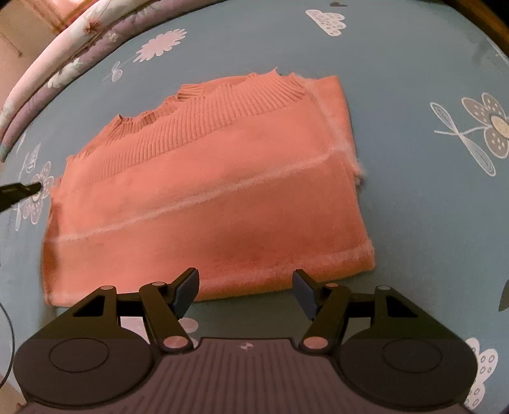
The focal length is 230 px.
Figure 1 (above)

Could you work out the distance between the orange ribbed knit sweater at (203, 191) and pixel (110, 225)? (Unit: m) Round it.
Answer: 0.14
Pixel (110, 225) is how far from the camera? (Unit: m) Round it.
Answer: 0.27
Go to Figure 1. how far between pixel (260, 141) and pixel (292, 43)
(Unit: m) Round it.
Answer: 0.24
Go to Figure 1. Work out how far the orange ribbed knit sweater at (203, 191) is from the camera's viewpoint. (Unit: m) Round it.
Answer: 0.25
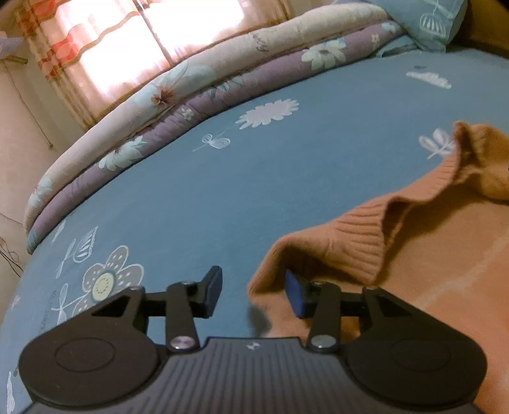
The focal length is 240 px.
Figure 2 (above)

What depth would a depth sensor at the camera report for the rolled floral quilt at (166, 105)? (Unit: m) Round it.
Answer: 0.64
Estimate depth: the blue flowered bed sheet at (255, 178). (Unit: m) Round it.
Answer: 0.34
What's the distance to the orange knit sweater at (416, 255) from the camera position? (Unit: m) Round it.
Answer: 0.15
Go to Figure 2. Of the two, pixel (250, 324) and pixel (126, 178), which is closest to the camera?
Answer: pixel (250, 324)
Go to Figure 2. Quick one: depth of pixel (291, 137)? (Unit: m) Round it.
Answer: 0.39
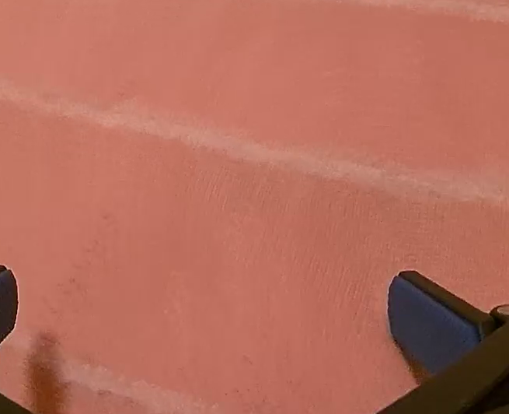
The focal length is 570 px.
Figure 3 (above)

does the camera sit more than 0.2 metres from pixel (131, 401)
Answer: Nope
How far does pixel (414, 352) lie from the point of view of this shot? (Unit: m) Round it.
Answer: 0.12
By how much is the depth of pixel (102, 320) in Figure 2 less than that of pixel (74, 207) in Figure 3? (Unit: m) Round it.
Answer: 0.12
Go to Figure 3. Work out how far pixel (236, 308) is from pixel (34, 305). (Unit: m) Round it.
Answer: 0.06
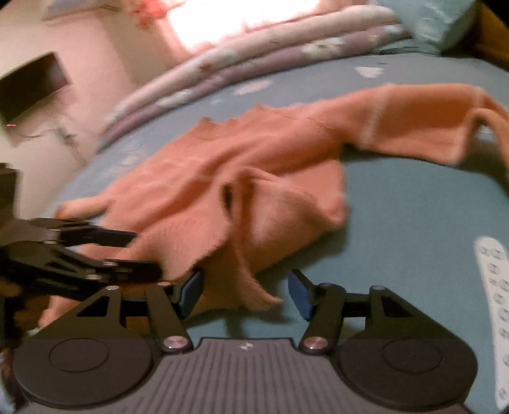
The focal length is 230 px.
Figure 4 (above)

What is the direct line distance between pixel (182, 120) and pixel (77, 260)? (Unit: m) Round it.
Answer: 0.72
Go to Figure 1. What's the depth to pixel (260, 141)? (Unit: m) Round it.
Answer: 0.24
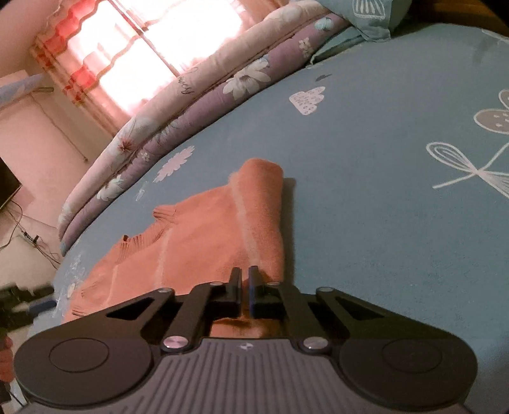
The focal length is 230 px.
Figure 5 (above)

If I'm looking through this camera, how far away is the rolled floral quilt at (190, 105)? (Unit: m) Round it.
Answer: 0.70
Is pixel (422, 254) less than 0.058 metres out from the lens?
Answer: Nope
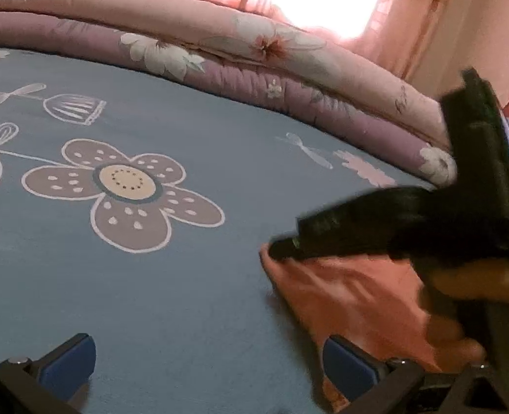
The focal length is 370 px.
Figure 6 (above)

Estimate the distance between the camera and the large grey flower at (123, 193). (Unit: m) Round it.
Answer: 0.29
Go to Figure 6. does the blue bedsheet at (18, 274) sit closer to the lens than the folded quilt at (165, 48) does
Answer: Yep
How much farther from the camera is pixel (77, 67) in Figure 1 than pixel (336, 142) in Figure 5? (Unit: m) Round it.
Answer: 0.32
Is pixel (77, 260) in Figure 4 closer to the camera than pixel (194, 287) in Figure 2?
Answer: Nope
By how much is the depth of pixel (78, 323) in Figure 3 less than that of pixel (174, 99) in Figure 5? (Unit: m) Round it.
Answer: 0.52
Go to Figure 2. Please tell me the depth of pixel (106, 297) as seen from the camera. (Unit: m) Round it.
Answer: 0.28
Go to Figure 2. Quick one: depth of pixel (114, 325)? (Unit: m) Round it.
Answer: 0.06
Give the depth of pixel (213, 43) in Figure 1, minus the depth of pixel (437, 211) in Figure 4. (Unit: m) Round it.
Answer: 0.22
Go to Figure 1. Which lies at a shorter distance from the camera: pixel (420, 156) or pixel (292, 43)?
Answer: pixel (420, 156)
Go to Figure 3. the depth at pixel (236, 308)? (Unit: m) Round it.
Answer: 0.16
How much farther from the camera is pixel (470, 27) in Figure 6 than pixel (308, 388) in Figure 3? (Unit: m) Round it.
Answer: 1.81
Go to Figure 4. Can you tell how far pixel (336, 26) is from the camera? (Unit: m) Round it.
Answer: 0.63
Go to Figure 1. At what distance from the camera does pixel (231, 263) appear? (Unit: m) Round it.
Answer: 0.22
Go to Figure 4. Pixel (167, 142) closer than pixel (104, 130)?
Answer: Yep
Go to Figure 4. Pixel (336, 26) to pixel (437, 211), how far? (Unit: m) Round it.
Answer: 0.88
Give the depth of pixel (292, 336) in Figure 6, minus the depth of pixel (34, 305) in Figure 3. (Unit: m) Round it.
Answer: 0.06
